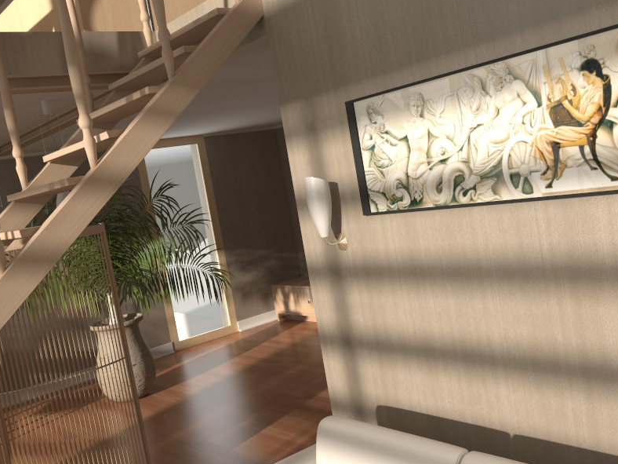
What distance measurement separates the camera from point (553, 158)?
7.37 ft

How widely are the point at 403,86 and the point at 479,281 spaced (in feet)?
2.61

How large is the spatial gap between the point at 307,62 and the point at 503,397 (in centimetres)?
165

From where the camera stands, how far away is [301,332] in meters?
7.80

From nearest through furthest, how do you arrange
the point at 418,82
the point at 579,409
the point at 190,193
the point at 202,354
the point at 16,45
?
the point at 579,409 < the point at 418,82 < the point at 16,45 < the point at 202,354 < the point at 190,193

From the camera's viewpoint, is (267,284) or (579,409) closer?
(579,409)

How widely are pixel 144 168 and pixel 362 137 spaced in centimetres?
530

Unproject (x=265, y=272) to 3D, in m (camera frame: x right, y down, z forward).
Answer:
(-0.55, 0.50, 8.73)

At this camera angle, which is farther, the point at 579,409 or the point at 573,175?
the point at 579,409

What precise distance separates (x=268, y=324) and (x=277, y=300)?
316mm

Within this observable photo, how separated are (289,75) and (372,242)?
2.91 feet

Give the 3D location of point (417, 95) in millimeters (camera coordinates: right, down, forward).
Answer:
(412, -517, 2637)

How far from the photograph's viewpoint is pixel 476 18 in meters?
2.39

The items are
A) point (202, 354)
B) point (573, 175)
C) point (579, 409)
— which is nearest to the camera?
point (573, 175)

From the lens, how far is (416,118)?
8.73 feet

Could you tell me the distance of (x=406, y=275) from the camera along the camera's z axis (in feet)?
9.44

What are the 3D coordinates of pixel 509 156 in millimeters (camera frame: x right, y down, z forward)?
(684, -257, 2372)

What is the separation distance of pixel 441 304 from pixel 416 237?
28cm

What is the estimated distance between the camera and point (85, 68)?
372 cm

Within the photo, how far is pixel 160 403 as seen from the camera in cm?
600

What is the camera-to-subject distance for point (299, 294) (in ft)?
26.9

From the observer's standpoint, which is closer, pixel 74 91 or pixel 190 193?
pixel 74 91

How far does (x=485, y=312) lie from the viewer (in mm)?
2592
